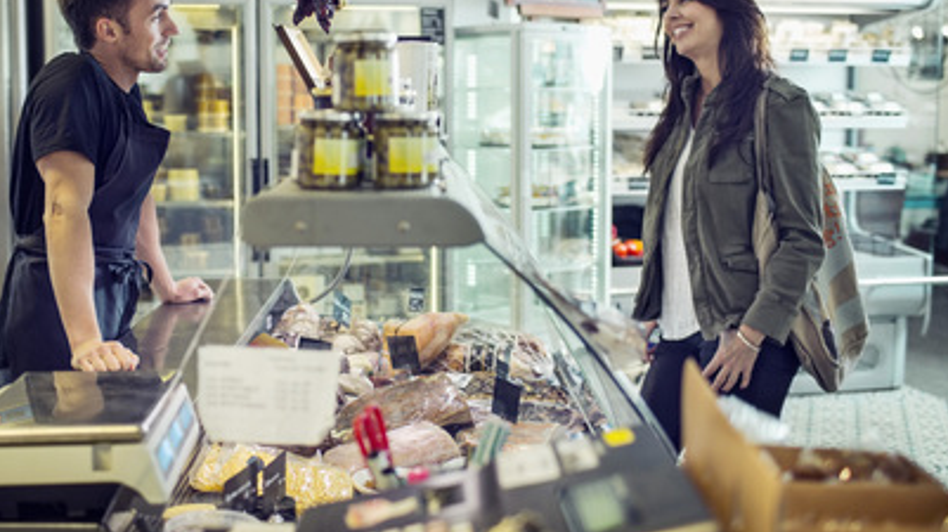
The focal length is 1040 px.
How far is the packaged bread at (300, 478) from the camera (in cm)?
197.8
